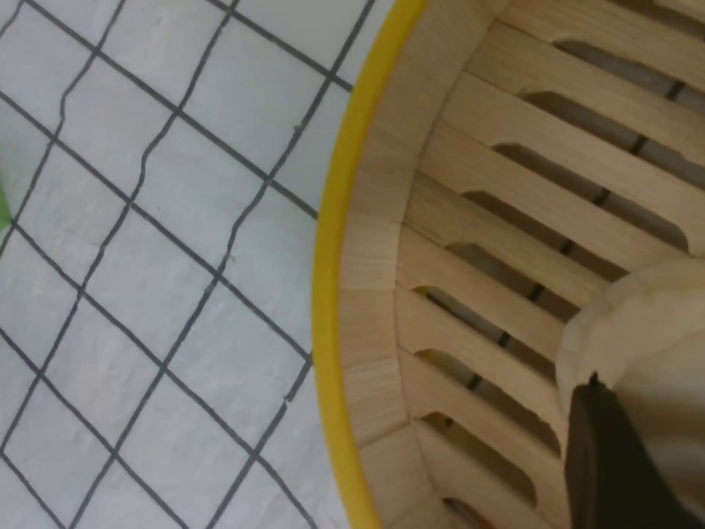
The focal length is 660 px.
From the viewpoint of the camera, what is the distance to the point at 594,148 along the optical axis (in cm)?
15.7

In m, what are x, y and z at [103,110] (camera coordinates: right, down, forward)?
(-0.096, -0.059, 0.268)

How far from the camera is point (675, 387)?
106 millimetres

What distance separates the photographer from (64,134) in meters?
0.28

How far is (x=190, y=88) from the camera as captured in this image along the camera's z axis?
249mm

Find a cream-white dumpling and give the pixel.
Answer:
[687,344]

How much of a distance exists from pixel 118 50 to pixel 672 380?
23.6 cm

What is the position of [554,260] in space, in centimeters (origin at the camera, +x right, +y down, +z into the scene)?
(5.0, -0.1, 16.2)

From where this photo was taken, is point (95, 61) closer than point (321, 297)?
No

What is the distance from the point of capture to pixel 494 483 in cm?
16.3

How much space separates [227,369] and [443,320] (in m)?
0.10

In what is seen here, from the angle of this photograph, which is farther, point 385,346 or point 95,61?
point 95,61

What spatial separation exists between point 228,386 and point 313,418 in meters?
0.04

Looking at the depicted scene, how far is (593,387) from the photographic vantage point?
0.10m

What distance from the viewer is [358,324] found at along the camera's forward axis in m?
0.16

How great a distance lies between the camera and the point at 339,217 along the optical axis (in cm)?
14.4

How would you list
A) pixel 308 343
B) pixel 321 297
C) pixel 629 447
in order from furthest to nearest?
pixel 308 343, pixel 321 297, pixel 629 447

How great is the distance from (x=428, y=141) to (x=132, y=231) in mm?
134
